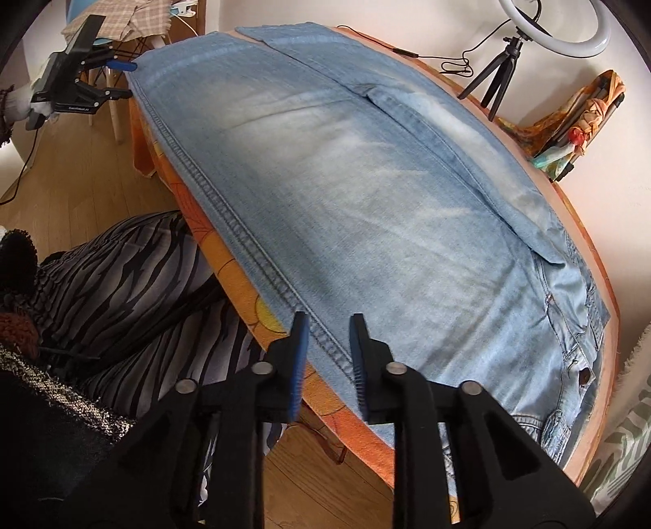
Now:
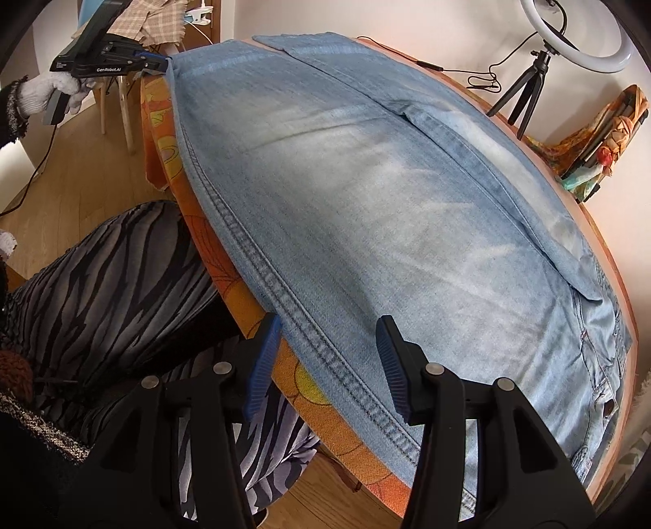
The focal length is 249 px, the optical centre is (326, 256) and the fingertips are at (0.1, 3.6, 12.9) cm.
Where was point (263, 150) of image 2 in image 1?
[236, 130]
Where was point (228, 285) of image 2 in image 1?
[204, 235]
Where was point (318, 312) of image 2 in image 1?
[275, 253]
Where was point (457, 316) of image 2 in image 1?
[403, 263]
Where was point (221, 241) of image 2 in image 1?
[200, 203]
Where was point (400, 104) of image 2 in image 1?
[365, 87]
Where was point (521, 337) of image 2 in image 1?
[474, 290]
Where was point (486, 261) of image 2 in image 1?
[436, 220]
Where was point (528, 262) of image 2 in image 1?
[484, 225]
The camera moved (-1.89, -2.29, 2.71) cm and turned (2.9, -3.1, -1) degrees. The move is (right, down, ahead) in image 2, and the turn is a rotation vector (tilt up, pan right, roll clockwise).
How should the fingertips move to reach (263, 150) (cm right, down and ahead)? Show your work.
In image 1: (236, 130)
Lens distortion: too large to triangulate
Estimated depth ≈ 17.4 cm
Right of the camera ≈ -4.8 cm
Down from the camera ≈ -8.1 cm
From the fingertips = (right, down, depth) - fingertips = (-4.8, -8.1, 17.4) - (0.1, 3.6, 12.9) = (-4.9, -11.7, 4.5) cm
If I closed now, would that point be between the fingertips? no
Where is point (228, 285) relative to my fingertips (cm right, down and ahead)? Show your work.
In image 1: (204, 235)
Lens distortion: too large to triangulate
Estimated depth ≈ 12.7 cm
Right of the camera ≈ -5.4 cm
Down from the camera ≈ 1.6 cm
From the fingertips = (right, down, depth) - fingertips = (-5.4, 1.6, 12.7) - (0.1, 3.6, 12.9) = (-5.5, -2.0, -0.2) cm
If I closed now, would that point be between the fingertips? no
